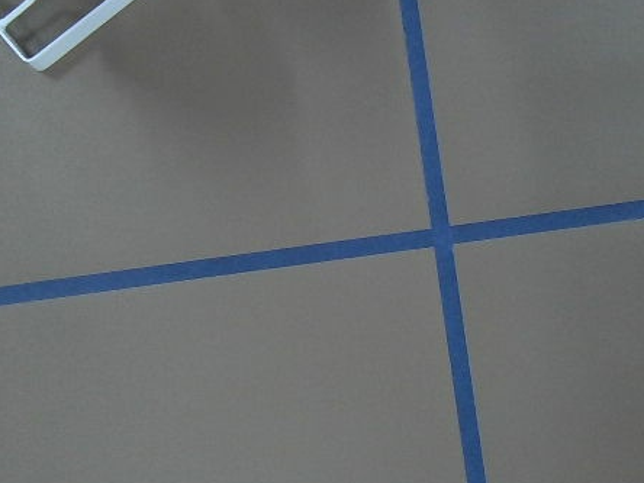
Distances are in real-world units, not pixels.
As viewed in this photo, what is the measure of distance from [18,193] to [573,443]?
0.32 metres

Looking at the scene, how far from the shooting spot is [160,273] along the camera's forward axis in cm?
36.4

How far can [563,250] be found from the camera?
1.154 feet

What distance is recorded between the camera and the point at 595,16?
36.3 cm

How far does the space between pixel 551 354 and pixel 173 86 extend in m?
0.25

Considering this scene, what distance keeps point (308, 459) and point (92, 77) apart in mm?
235

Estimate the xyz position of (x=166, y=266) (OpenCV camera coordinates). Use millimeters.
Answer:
(-82, 13, 365)

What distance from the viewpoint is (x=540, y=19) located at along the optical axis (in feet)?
1.20

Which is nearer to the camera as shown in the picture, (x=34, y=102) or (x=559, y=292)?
(x=559, y=292)

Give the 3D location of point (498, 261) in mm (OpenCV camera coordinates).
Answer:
(94, 11, 353)

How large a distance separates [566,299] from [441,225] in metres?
0.08

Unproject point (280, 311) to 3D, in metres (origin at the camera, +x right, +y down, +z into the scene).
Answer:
(-0.022, 0.037, 0.358)

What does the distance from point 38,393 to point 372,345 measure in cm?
17.7

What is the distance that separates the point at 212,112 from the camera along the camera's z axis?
1.216ft

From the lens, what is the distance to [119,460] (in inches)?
14.01

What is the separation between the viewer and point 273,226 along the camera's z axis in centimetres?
36.3

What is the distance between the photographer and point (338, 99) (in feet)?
1.20

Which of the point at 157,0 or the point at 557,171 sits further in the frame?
the point at 157,0

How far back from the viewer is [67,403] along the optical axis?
36.1 centimetres

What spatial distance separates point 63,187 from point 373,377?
0.637 feet
